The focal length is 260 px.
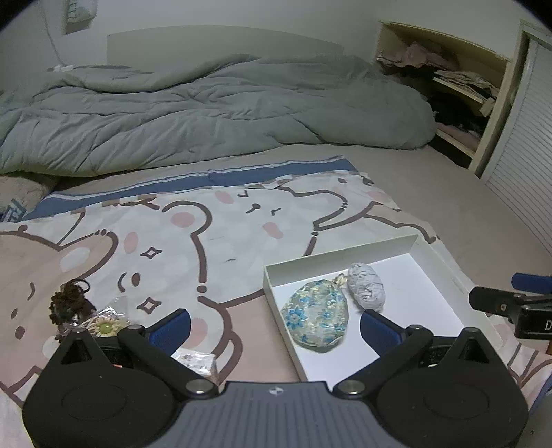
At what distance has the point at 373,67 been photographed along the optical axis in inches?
40.02

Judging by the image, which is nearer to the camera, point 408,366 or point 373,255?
point 408,366

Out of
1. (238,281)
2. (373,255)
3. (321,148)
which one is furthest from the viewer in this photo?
(321,148)

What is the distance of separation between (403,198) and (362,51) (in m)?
1.104

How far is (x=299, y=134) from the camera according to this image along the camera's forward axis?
30.17 inches

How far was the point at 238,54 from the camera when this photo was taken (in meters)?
0.834

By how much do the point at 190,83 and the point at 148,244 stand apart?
28.61 inches

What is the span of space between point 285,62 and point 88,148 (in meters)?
0.826

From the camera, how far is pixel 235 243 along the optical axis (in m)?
0.440

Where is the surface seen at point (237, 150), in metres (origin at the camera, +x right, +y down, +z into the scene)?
(-0.110, -0.289, 0.689)

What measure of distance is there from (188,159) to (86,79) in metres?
0.532

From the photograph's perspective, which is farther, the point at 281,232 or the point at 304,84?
the point at 304,84

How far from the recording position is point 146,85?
0.684 metres

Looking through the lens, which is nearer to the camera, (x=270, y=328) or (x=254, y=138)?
(x=270, y=328)

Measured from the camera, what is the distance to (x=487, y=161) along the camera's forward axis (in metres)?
0.821

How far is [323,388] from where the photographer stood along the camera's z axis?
60mm

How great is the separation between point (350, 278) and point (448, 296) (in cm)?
20.8

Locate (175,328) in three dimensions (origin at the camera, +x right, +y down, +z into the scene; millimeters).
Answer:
(-49, 37, 116)

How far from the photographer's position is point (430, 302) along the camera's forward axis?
0.394m

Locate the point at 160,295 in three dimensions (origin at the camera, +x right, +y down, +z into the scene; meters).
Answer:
(-0.167, 0.063, 0.344)

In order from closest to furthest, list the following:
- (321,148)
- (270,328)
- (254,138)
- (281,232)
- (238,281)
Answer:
(270,328), (238,281), (281,232), (254,138), (321,148)

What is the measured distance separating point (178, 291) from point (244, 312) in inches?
3.99

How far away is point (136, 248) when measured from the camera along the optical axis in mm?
394
